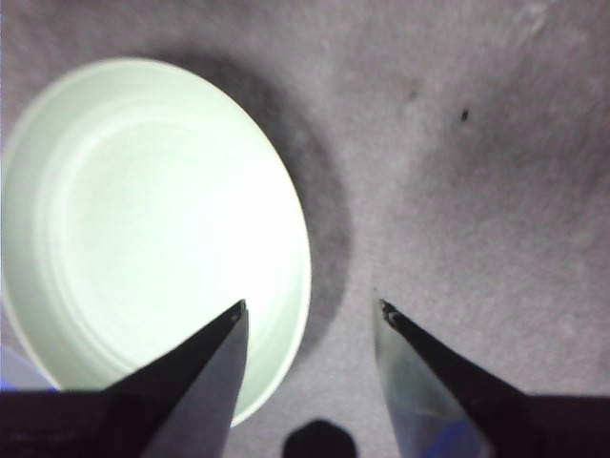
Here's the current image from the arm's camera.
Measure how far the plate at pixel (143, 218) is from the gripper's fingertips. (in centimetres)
Something like 15.1 centimetres.
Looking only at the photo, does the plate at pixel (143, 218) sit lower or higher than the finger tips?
In the photo, the plate at pixel (143, 218) appears higher than the finger tips.
